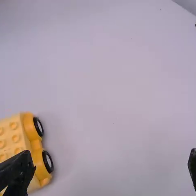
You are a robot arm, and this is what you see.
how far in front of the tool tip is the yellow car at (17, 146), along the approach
2.6in
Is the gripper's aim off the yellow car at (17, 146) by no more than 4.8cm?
no
